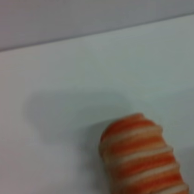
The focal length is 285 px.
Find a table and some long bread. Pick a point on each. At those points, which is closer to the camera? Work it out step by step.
Table: pixel (106, 66), depth ≈ 32.0 cm
Long bread: pixel (145, 162), depth ≈ 23.3 cm
Depths: 23.3 < 32.0
Closer: long bread
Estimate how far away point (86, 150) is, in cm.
27.8
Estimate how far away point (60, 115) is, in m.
0.291
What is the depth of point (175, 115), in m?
0.301
